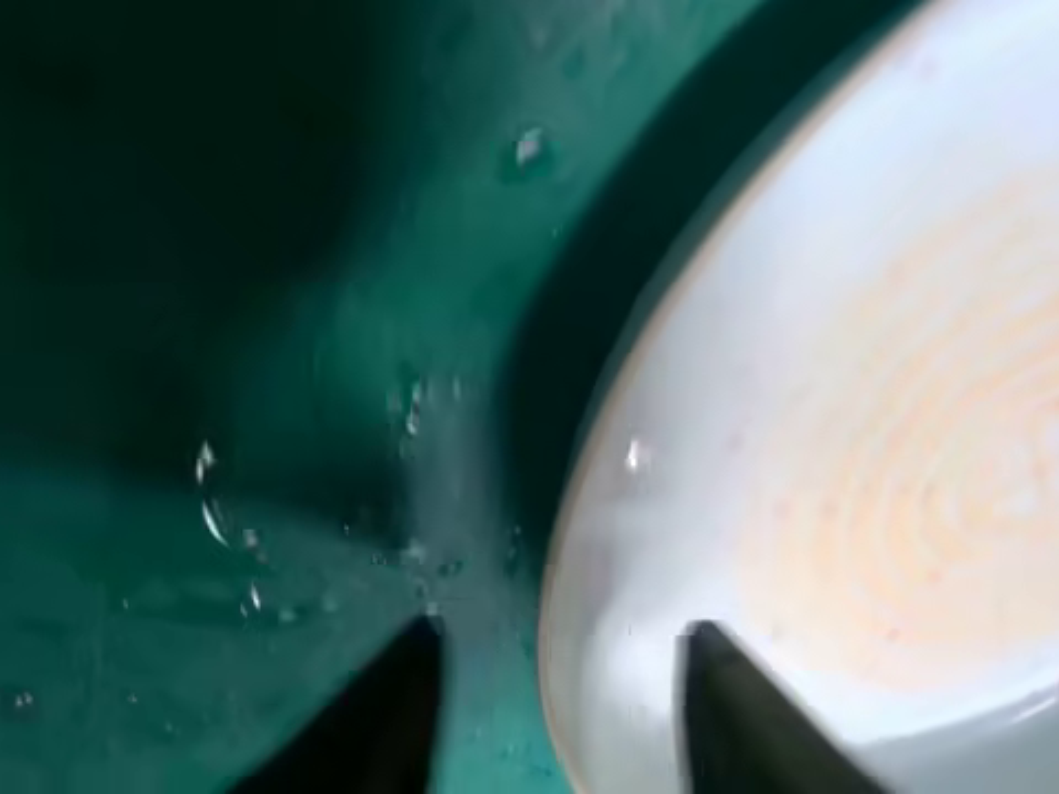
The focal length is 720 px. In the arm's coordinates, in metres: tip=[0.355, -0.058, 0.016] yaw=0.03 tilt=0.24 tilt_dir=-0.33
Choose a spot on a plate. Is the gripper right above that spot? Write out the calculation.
Plate: pixel (1033, 342)
Where the gripper would land: (532, 560)
Error right in the image ≈ 0.079 m
Error up in the image ≈ 0.030 m
Image right, in the arm's axes = (cos(yaw), sin(yaw)) = (cos(0.03), sin(0.03)) = (1.000, 0.030)
Image up, in the arm's axes = (-sin(yaw), cos(yaw)) = (-0.030, 1.000)
Move = error right × image right + error up × image up = 0.079 × (1.000, 0.030) + 0.030 × (-0.030, 1.000) = (0.078, 0.032) m
Goal = tip + move = (0.355, -0.058) + (0.078, 0.032) = (0.433, -0.026) m
Distance to move = √(0.078² + 0.032²) = 0.084 m
Lined up (within 0.02 m)? 0.084 ≥ 0.02, so no
